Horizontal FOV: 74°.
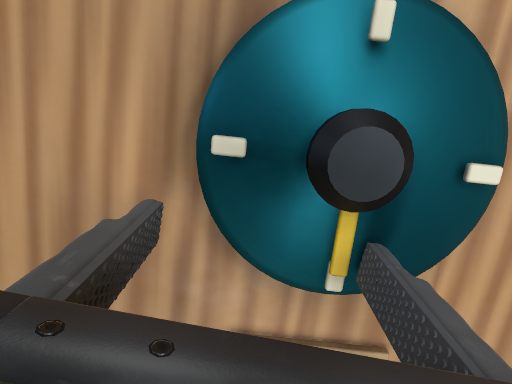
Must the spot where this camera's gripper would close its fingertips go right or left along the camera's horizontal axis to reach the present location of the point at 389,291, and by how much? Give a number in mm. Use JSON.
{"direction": "right", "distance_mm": 55}

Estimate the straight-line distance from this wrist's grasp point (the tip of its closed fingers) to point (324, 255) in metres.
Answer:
0.038

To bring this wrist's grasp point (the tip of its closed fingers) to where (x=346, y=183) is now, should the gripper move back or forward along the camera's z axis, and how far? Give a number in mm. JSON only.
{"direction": "back", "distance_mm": 23}

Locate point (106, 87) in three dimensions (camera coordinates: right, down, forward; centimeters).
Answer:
(-9.2, -6.4, 20.7)

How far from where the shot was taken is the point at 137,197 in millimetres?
224

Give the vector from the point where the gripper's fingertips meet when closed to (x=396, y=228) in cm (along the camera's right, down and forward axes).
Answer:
(7.4, -0.7, 0.3)

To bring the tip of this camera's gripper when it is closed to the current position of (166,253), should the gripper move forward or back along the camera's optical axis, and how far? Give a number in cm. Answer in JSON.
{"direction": "forward", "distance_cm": 5.0}

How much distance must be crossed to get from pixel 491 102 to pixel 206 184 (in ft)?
0.507

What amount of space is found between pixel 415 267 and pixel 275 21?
155 millimetres

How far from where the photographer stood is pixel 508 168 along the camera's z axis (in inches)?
8.52

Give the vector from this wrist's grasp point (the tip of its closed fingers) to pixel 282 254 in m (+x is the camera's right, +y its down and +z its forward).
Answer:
(0.012, 0.008, 0.010)

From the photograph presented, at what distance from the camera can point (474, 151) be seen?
17.8cm

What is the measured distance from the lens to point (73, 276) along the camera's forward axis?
9.7 cm

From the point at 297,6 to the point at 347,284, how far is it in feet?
0.501

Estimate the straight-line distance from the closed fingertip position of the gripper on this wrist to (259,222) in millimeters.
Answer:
11

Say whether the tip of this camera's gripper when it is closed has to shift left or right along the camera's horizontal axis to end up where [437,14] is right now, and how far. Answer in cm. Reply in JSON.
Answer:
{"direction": "right", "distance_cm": 8.5}

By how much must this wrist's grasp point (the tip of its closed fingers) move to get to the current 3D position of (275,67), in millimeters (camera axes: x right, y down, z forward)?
(6, -90, -15)

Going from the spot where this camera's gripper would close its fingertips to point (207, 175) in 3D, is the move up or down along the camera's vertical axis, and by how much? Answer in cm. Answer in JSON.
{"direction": "up", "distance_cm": 3.6}

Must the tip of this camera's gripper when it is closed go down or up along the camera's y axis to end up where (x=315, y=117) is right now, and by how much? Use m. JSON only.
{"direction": "up", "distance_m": 0.065}

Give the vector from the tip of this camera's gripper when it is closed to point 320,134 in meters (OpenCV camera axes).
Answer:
(0.028, -0.055, -0.022)
